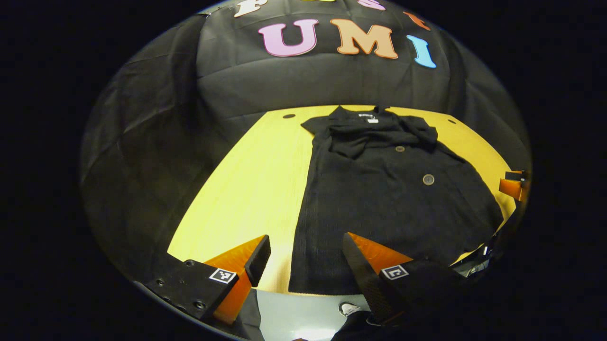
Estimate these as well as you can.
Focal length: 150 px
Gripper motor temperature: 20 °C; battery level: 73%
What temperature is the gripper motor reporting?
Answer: 20 °C
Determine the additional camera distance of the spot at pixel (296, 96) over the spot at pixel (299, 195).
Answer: 442 mm
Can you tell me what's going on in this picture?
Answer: A black garment lies spread out on a yellow surface in front of an orange-and-black gripper, with colourful letters on a dark backdrop behind it.
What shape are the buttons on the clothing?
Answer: They are round.
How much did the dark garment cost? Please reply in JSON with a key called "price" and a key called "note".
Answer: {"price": null, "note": "The photo doesn't show what the garment cost, so I can't tell."}
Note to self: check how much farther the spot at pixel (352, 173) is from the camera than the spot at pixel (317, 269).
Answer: 109 mm
